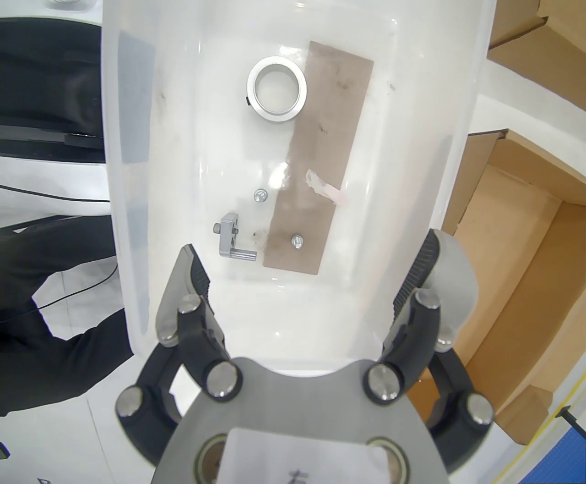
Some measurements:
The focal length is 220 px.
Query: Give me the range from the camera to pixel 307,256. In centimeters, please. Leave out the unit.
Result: 23.9
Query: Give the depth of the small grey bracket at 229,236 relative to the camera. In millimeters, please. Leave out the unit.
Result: 197
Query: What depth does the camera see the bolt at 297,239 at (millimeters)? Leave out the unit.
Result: 228
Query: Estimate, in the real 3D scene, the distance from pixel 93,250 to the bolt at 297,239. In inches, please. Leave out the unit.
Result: 28.6
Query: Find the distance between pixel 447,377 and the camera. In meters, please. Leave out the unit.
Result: 0.073
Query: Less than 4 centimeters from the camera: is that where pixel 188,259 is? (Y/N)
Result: N.
